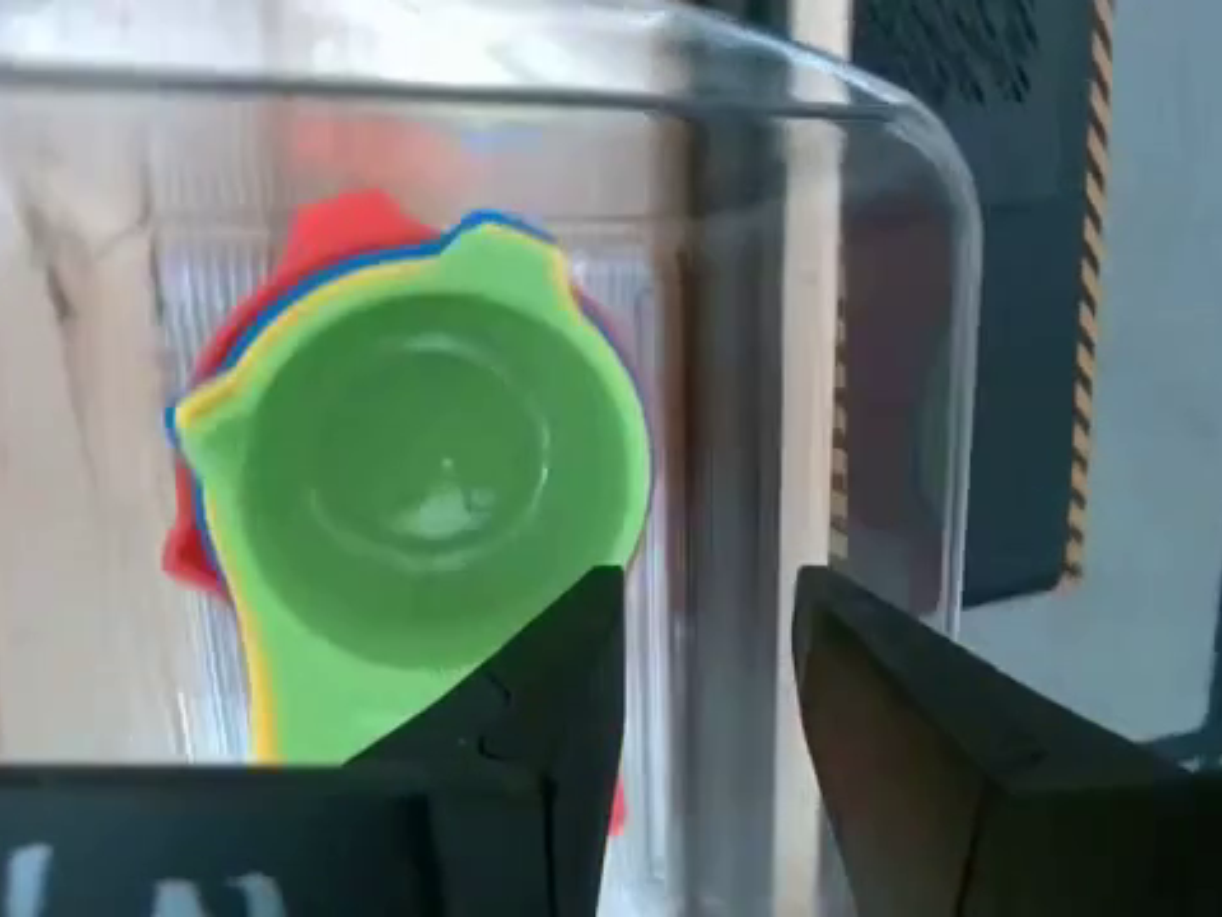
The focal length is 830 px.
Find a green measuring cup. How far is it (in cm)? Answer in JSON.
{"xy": [416, 449], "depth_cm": 14.9}
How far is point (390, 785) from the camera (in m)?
0.036
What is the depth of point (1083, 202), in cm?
119.6
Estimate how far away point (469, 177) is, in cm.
19.6
